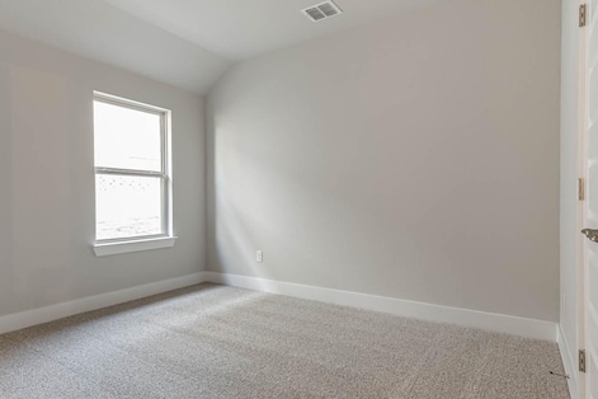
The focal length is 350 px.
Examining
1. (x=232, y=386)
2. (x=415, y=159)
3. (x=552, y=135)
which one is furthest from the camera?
(x=415, y=159)

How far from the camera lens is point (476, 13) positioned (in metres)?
2.77

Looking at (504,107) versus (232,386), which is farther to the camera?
(504,107)

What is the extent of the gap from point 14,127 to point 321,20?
2.73 meters

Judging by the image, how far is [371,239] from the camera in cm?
327

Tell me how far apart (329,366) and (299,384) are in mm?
287

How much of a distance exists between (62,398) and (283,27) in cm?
325

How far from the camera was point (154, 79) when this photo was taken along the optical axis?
3796mm

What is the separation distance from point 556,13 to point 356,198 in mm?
2018

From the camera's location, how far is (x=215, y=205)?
171 inches

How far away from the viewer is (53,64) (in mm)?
3014

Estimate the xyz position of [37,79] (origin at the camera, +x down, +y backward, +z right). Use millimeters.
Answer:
(-1005, -2916, -2190)

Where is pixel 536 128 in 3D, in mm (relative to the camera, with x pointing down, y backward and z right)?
(-512, -2560, 1722)

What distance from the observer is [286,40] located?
358 centimetres

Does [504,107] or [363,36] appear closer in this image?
[504,107]

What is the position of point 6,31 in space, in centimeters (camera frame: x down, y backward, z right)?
(-132, -273, -229)

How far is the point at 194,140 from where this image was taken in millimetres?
4280

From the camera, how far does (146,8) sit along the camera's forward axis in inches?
116

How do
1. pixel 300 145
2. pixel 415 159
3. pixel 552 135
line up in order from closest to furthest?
1. pixel 552 135
2. pixel 415 159
3. pixel 300 145

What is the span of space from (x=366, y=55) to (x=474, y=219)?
175cm

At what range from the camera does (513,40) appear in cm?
263

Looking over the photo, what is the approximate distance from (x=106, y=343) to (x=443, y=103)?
125 inches

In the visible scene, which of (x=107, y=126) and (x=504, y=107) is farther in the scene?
(x=107, y=126)
